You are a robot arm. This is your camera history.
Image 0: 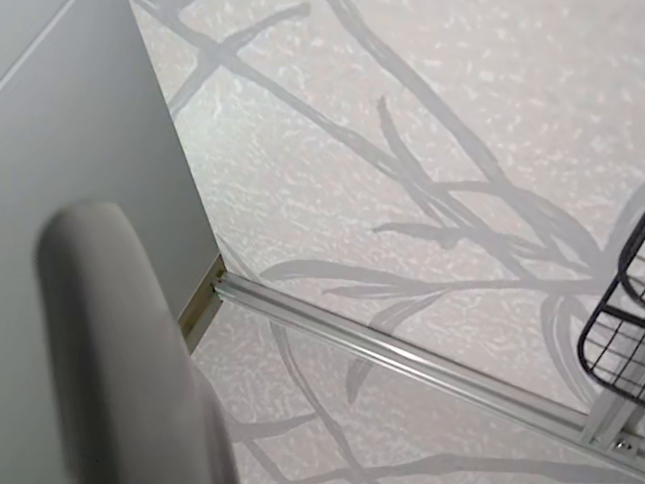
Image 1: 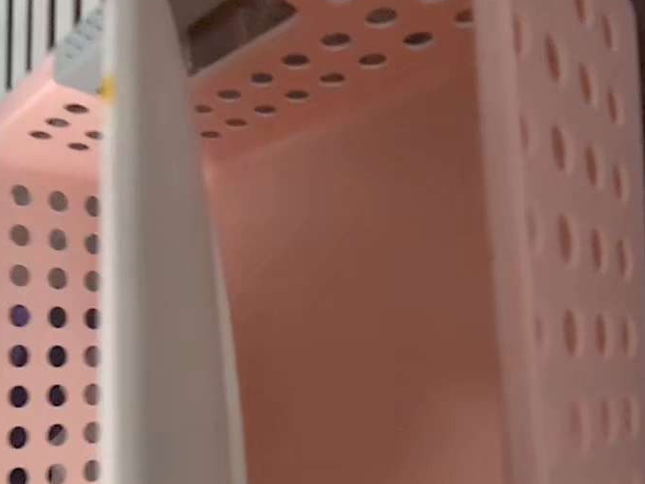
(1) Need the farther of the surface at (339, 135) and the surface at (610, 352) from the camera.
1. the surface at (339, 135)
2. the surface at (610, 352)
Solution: 1.
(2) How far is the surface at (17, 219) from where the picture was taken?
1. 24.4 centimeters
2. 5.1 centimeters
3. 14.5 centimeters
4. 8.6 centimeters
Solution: 1.
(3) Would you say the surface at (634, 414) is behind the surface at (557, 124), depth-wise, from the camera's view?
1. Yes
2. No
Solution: 1.
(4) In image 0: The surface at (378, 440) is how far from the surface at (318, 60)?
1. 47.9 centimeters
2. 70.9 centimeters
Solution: 1.
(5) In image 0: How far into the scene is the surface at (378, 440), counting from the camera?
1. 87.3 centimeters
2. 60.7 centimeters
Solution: 1.
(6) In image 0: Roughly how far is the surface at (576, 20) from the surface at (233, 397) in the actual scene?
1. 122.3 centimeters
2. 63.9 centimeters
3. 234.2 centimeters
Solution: 2.
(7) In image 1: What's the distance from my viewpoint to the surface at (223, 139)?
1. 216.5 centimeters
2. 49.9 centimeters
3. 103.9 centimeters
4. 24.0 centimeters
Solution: 4.
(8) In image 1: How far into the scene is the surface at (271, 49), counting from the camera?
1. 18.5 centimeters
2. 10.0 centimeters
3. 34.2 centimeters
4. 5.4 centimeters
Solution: 1.
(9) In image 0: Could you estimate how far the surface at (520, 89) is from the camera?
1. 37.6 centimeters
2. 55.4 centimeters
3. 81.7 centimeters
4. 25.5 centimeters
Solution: 2.
